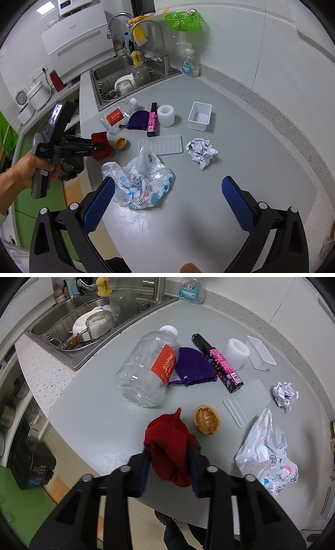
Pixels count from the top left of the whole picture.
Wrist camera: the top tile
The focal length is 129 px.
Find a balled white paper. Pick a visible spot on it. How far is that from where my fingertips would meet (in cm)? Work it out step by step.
Where the fingertips would meet: at (170, 178), depth ≈ 12.9 cm
Balled white paper: at (201, 150), depth ≈ 25.2 cm
Forward = object depth − fingertip depth = 25.2 − 12.9 = 12.3 cm
Right of the fingertips ≈ 6.3 cm
Down from the fingertips ≈ -2.1 cm
Straight-line distance = √(forward² + right² + down²) = √(12.3² + 6.3² + (-2.1)²) = 14.0 cm
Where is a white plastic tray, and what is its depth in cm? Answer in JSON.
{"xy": [199, 115], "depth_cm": 36.3}
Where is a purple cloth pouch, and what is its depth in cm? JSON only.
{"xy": [137, 121], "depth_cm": 36.0}
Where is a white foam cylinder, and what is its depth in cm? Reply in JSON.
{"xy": [166, 115], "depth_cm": 31.8}
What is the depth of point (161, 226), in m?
0.211
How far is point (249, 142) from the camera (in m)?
0.295
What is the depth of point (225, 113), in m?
0.360
